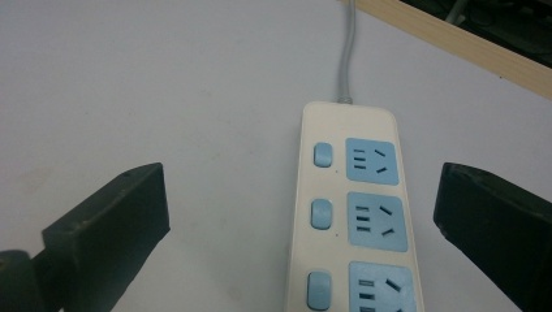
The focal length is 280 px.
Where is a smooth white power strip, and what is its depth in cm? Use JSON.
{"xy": [354, 208], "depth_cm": 17.2}
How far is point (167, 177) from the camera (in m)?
0.21
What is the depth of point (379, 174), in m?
0.18
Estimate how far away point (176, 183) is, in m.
0.21
